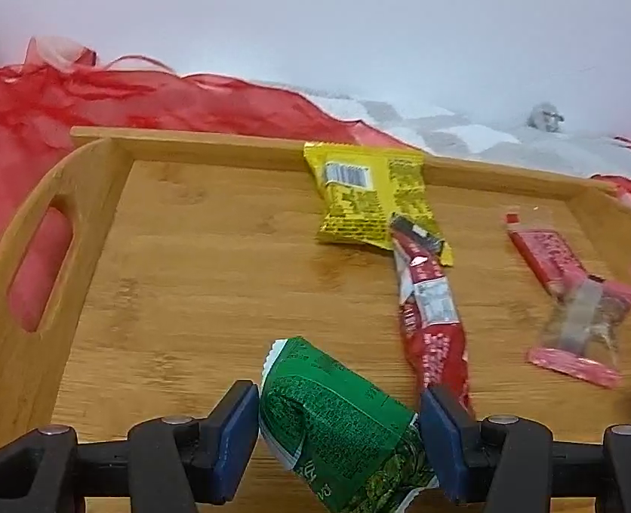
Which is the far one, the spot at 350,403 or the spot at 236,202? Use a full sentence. Ranking the spot at 350,403 and the spot at 236,202 by depth, the farther comes out as the spot at 236,202.
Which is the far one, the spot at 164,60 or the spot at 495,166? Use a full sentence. Ranking the spot at 164,60 and the spot at 495,166 by depth, the farther comes out as the spot at 164,60.
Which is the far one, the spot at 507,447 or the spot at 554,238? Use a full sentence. Ranking the spot at 507,447 and the spot at 554,238 by depth, the farther comes out as the spot at 554,238.
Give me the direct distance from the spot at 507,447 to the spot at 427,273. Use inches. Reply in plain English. Straight-line distance, the spot at 507,447 to the spot at 427,273: 6.8 inches.
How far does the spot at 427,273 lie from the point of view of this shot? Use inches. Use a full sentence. The camera sees the spot at 427,273 at a depth of 10.2 inches.
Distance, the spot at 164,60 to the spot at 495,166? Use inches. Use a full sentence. Measured in 3D, the distance from the spot at 164,60 to the spot at 495,166 is 13.6 inches.
